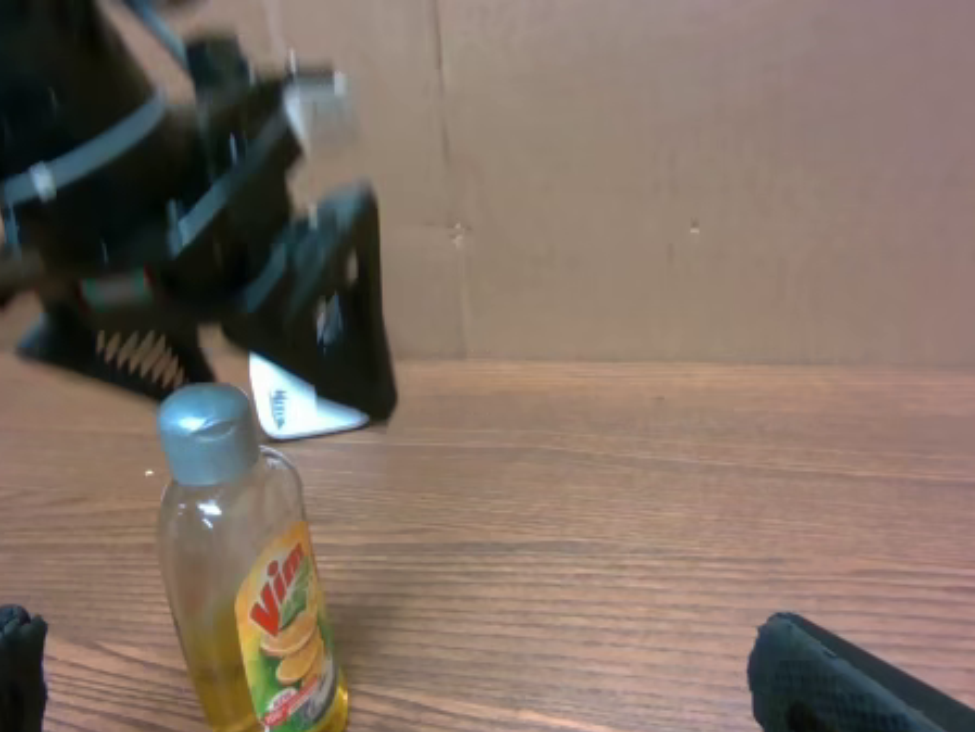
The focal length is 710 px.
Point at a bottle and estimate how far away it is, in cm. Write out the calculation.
Position in the image: (239, 574)
Edges: (168, 600), (316, 566)
Size in pixels = √((316 - 168)² + (600 - 566)²) = 152 px
True size ≈ 5.3 cm
Distance = focal length · true size / size in pixels = 710 · 5.3 / 152 = 24.8 cm
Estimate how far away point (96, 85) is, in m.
0.180
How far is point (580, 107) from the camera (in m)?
0.541
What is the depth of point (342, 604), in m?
0.376
